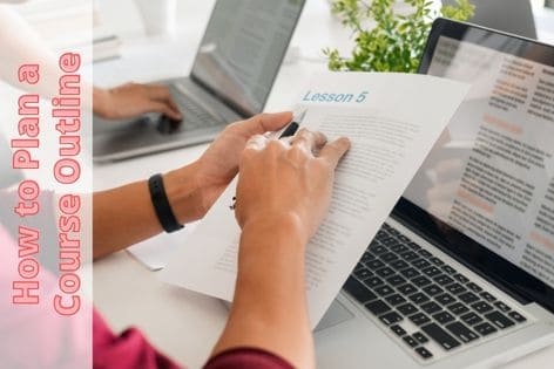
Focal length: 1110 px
How far away does the laptop keyboard @ x=424, y=296 sit from the point where this was shot (cm)?
90.8cm.

how far the printed document @ x=359, y=178 from the laptop keyboard @ x=424, y=296
Report lengths in cm.
11.1cm.

Tell me how far it is between point x=96, y=279 and point x=348, y=113. Report lengths in cm.
27.8cm.

Camera-to-printed document range (cm)?
92.0cm.

Along the viewing direction, how far away is point x=205, y=236 (cm)?
98.3cm.

Guess how far point x=96, y=279 is from the lens. Report lengths in cm.
101.8cm.

Work out how far point x=153, y=209 is from the camera's viewpoint. Report lengths in cm.
106.7cm.

Guess how far point x=348, y=113 is from the lens. Report lengths in cm.
98.1cm.

